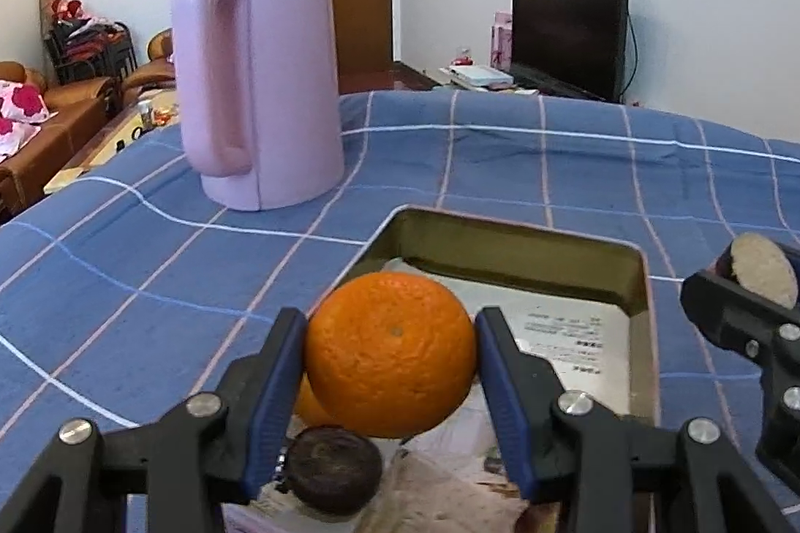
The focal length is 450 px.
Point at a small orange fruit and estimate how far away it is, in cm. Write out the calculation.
Pixel: (387, 340)
Edges: (305, 354), (475, 354)
Span in pixels = 475 − 305 = 170 px
Physical span ≈ 4.2 cm
Depth = focal length × physical span ÷ span in pixels = 450 × 4.2 ÷ 170 = 11.1 cm
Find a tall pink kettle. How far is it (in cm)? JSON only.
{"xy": [249, 14], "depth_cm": 29.3}
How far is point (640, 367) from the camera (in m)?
0.171
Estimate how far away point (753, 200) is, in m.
0.339
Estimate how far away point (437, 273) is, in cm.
28.1
